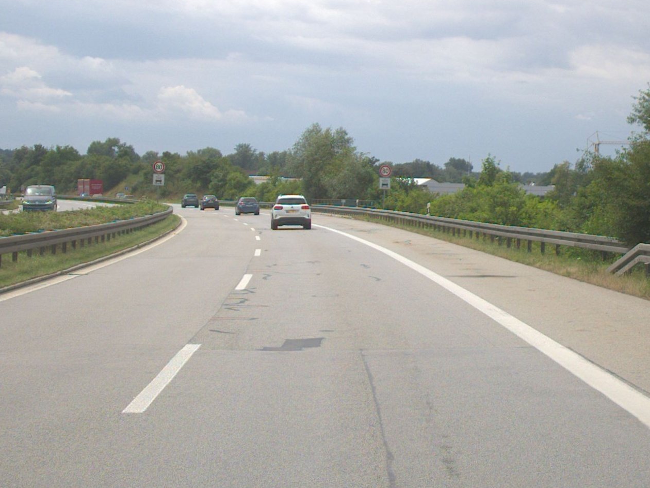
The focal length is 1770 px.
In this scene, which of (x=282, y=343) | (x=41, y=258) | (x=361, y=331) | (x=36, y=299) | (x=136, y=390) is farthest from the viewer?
(x=41, y=258)

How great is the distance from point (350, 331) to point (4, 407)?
7.95 metres

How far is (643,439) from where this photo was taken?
11.2 metres

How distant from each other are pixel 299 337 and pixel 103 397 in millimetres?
6298

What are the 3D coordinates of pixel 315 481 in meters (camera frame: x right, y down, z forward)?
(-0.05, 1.30, 9.73)

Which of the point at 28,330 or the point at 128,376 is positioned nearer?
the point at 128,376

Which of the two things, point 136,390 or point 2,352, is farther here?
point 2,352

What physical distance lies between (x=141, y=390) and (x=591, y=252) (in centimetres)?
2661

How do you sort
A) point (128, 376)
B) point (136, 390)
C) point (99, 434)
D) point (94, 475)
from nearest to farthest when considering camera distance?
point (94, 475) < point (99, 434) < point (136, 390) < point (128, 376)

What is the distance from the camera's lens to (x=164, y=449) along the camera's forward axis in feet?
36.0

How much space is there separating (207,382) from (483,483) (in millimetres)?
5761

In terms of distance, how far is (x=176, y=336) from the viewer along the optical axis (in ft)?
66.4

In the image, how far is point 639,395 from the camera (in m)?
13.7

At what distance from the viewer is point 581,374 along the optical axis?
15333 mm

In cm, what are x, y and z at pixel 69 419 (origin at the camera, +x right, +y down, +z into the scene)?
(-182, 124, 1263)

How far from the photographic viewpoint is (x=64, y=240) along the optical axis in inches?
1501

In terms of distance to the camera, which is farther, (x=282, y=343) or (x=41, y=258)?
(x=41, y=258)

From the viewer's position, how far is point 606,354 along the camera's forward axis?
17569 mm

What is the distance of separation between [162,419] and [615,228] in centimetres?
2705

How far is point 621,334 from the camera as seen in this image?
1987 cm

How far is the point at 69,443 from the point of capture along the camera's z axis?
11245mm

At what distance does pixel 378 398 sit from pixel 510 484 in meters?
4.25

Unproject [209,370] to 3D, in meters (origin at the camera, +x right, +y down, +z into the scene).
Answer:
(-1.07, 1.15, 16.28)
